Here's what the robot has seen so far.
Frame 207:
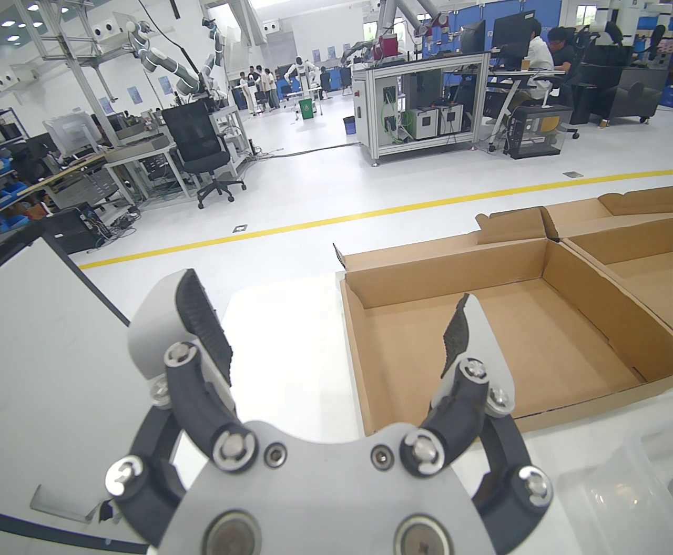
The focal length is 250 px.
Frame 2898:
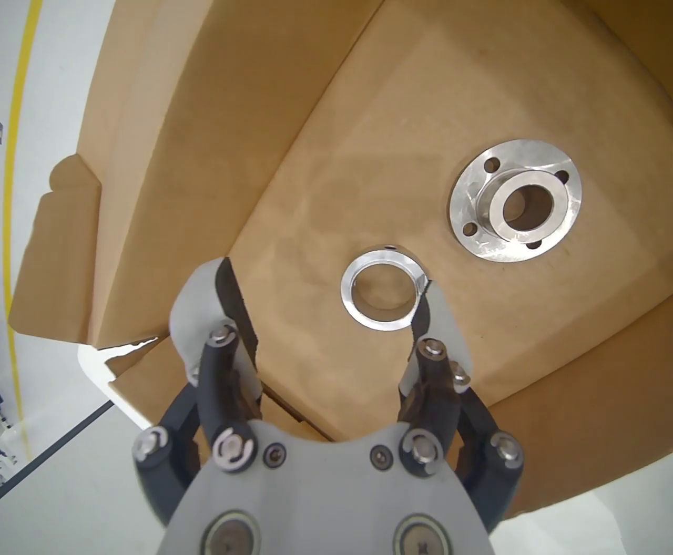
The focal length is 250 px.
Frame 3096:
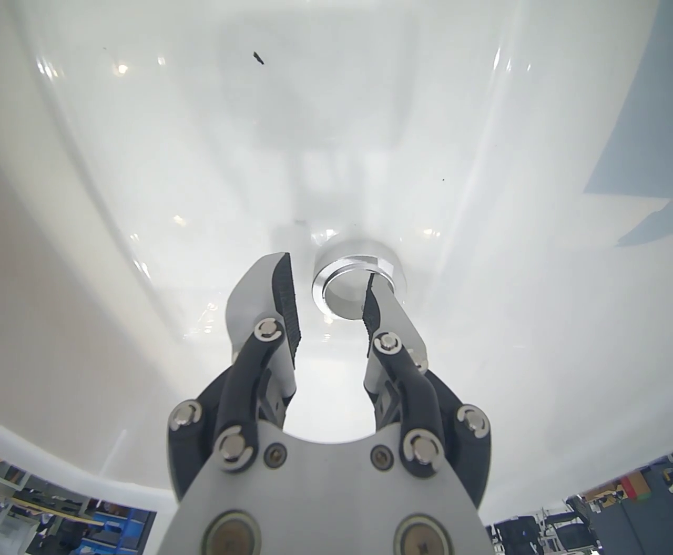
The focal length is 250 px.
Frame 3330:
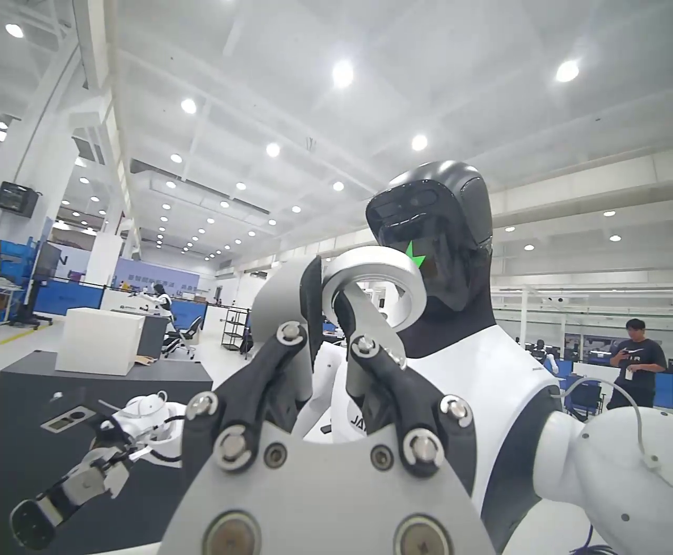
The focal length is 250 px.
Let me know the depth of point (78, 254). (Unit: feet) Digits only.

19.5

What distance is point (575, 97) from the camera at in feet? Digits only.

11.8

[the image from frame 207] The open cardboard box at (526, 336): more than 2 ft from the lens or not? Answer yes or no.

no

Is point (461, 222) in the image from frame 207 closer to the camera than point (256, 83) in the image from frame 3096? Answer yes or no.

no

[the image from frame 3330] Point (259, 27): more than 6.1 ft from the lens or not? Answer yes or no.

yes

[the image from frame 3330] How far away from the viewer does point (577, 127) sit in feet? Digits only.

13.2

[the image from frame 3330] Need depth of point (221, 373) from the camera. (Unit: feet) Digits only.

14.2

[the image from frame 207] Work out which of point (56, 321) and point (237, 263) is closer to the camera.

point (56, 321)

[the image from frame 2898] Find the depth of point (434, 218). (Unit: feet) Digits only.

0.4

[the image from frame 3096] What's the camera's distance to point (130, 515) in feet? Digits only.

11.2

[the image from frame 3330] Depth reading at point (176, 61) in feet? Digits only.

12.9

